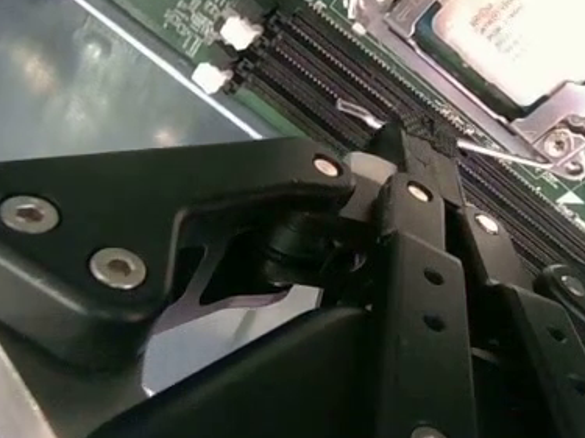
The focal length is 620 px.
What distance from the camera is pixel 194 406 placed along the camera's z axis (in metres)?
0.066

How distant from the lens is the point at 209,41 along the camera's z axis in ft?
0.676

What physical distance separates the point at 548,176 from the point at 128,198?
5.87 inches

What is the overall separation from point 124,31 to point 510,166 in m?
0.134

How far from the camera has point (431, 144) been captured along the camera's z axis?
144 mm

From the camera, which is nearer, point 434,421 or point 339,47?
point 434,421

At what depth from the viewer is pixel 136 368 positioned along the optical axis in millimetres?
76

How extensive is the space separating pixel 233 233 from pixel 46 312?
0.114ft

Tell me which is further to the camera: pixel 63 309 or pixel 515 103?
pixel 515 103

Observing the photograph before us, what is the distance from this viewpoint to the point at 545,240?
20.6cm

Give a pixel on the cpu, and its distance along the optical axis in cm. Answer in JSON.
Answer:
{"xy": [540, 7], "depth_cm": 15.1}

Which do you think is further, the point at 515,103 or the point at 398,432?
the point at 515,103

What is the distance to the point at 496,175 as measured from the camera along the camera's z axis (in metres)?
0.196

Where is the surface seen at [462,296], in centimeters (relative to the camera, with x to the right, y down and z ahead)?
(2.5, 1.2, 9.0)

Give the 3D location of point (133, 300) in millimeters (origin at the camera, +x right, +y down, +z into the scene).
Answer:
(-17, 9, 71)

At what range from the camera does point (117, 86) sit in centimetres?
19.7

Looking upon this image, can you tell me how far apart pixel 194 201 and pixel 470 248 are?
54mm

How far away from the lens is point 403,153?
5.29 inches
